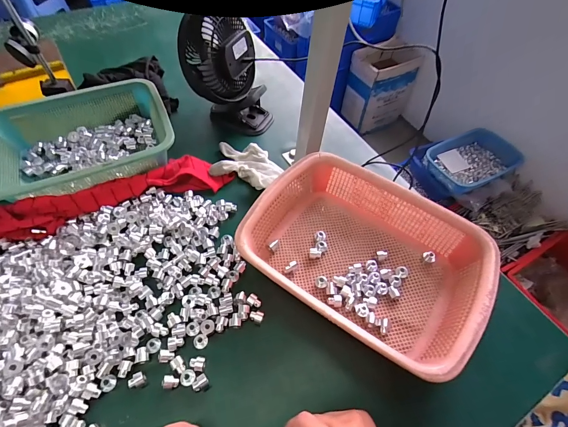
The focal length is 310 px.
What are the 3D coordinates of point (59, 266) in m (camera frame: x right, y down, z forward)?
(-0.298, 0.070, 0.414)

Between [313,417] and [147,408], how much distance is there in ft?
0.627

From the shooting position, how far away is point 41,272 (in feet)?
1.303

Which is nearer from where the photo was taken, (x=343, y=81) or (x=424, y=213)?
(x=424, y=213)

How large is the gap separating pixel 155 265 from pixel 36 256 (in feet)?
0.509

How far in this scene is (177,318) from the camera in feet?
1.285

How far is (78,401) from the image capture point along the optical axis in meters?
0.335

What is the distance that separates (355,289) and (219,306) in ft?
0.598

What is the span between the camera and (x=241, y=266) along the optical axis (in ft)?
1.433

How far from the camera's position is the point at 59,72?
2.118 feet

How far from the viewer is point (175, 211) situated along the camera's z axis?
0.481 metres

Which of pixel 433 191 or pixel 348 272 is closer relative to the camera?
pixel 348 272

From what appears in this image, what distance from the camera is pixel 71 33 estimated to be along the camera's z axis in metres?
0.752

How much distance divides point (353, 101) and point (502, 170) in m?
0.720

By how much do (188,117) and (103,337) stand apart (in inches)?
16.68

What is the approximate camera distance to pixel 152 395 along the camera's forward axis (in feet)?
1.173

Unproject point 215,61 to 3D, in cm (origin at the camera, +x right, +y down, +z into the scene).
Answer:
(-10.8, -24.1, 49.5)

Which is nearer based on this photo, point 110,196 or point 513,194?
point 110,196

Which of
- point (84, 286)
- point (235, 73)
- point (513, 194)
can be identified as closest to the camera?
point (84, 286)

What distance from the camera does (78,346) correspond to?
0.356 meters

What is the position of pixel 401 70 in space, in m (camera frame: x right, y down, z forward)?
(0.514, -0.622, 1.360)

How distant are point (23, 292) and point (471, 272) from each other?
550mm

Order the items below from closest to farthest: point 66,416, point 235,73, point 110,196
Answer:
point 66,416 < point 110,196 < point 235,73
